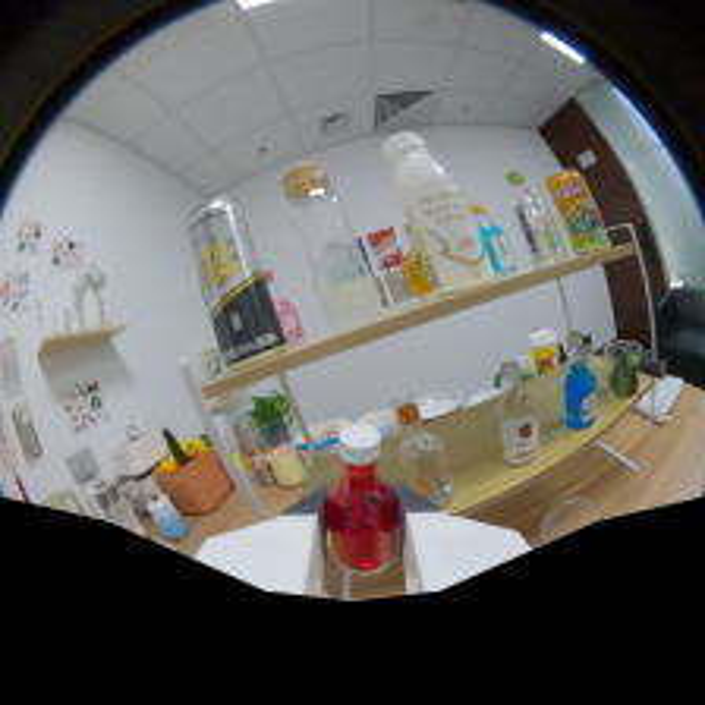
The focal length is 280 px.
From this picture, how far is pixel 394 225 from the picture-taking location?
6.244 feet

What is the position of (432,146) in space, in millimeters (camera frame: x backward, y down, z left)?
(-1782, -1800, -691)

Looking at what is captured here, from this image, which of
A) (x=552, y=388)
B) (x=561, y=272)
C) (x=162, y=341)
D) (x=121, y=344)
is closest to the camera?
(x=561, y=272)

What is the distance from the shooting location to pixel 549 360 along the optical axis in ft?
1.949

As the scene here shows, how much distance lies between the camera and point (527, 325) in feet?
6.412

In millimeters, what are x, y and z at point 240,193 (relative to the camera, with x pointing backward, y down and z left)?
(-1908, -1373, 953)

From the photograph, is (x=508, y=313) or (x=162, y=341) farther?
(x=508, y=313)

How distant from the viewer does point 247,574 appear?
0.051 m

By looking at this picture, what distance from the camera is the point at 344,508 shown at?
98mm

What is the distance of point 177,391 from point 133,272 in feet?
2.038

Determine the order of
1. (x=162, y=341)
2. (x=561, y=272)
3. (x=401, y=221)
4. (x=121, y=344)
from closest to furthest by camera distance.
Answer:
1. (x=561, y=272)
2. (x=121, y=344)
3. (x=162, y=341)
4. (x=401, y=221)

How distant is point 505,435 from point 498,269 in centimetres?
19.2

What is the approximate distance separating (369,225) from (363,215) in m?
0.093

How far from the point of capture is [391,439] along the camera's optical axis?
0.374 metres

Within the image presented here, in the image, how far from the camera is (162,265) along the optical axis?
46.25 inches

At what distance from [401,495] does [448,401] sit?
1.882 ft

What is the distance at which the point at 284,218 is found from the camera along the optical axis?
192.7 cm

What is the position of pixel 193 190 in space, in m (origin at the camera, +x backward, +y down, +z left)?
(-1.641, -1.332, 1.289)

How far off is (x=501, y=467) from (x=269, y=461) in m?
0.559

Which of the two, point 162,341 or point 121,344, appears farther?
point 162,341

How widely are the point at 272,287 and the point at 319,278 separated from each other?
0.149 meters

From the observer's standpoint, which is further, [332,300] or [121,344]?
[121,344]

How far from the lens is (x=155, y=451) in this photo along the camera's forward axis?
614mm
